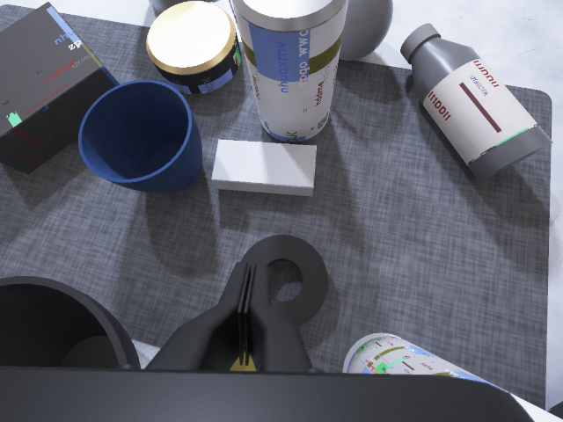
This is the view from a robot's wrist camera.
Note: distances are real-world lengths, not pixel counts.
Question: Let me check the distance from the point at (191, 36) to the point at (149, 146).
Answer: approx. 4 inches

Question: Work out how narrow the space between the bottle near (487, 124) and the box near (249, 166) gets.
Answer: approx. 4 inches

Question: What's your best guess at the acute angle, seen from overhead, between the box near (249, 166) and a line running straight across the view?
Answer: approx. 6°

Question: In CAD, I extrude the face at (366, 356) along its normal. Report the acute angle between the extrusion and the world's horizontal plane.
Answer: approx. 0°

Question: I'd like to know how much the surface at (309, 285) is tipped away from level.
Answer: approx. 0°

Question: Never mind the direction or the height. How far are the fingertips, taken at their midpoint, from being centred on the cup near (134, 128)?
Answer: approx. 6 inches

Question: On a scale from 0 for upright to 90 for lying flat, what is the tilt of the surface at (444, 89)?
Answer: approx. 35°

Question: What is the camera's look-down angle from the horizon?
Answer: approx. 74°

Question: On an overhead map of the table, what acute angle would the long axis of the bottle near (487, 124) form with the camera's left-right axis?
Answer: approx. 65°

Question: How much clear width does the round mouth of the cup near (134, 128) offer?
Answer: approx. 3 inches

